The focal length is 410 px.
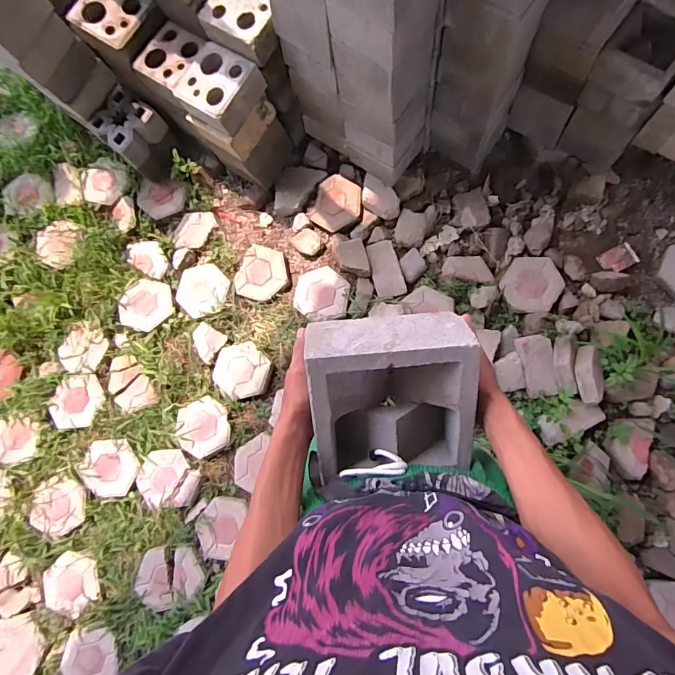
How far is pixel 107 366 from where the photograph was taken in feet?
5.169

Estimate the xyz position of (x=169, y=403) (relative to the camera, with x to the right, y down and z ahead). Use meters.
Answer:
(-0.603, 0.246, 1.538)

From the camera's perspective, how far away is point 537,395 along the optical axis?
1.392 metres

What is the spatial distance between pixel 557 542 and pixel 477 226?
4.351ft

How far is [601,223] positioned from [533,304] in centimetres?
39.5

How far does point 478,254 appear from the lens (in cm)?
150.5

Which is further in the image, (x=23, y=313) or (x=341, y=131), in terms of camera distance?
(x=23, y=313)

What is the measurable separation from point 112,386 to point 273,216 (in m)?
0.866

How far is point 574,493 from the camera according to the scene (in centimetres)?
41.7

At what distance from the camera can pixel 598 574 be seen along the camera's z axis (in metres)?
0.362

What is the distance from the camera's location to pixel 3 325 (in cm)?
160.6

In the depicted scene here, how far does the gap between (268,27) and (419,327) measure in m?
1.114

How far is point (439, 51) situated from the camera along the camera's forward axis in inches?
45.69

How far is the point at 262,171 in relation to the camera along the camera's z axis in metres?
1.518

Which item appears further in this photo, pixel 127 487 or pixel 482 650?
pixel 127 487

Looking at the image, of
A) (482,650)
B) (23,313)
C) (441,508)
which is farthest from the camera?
(23,313)

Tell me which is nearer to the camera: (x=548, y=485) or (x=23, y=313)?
(x=548, y=485)

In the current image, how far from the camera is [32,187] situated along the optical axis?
1723 millimetres

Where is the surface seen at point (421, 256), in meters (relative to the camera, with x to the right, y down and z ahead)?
(0.321, -0.296, 1.523)

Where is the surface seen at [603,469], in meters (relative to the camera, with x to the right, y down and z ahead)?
(0.879, 0.435, 1.290)

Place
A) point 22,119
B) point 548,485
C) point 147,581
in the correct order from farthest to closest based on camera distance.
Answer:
1. point 22,119
2. point 147,581
3. point 548,485

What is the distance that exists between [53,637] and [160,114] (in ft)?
5.960

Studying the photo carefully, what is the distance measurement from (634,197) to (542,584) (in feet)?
5.444
